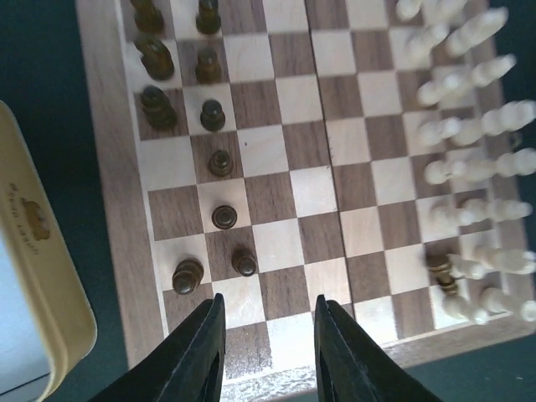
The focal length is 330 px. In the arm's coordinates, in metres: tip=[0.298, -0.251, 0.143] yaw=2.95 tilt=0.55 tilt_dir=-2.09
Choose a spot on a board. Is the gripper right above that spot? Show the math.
Board: at (328, 192)
Where the gripper would land: (239, 269)
Gap right in the picture ≈ 0.058 m
Gap up in the picture ≈ 0.049 m
Picture right, in the arm's axes = (cos(yaw), sin(yaw)) = (cos(2.95), sin(2.95)) = (-0.982, 0.190)
Picture up, in the arm's axes = (-sin(yaw), cos(yaw)) = (-0.190, -0.982)
Move = gap right × picture right + gap up × picture up = 0.058 × (-0.982, 0.190) + 0.049 × (-0.190, -0.982) = (-0.066, -0.037) m
Goal = tip + move = (0.298, -0.251) + (-0.066, -0.037) = (0.232, -0.288) m
Length of the move = √((-0.066)² + (-0.037)²) = 0.076 m
Lined up (within 0.02 m)? 0.076 ≥ 0.02, so no
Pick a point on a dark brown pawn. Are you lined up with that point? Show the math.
Dark brown pawn: at (207, 69)
Where the gripper would land: (239, 269)
Gap right in the picture ≈ -0.022 m
Gap up in the picture ≈ 0.117 m
Picture right, in the arm's axes = (cos(yaw), sin(yaw)) = (cos(2.95), sin(2.95)) = (-0.982, 0.190)
Picture up, in the arm's axes = (-sin(yaw), cos(yaw)) = (-0.190, -0.982)
Move = gap right × picture right + gap up × picture up = -0.022 × (-0.982, 0.190) + 0.117 × (-0.190, -0.982) = (-0.001, -0.119) m
Goal = tip + move = (0.298, -0.251) + (-0.001, -0.119) = (0.297, -0.370) m
Length of the move = √((-0.001)² + (-0.119)²) = 0.119 m
Lined up (within 0.02 m)? 0.119 ≥ 0.02, so no
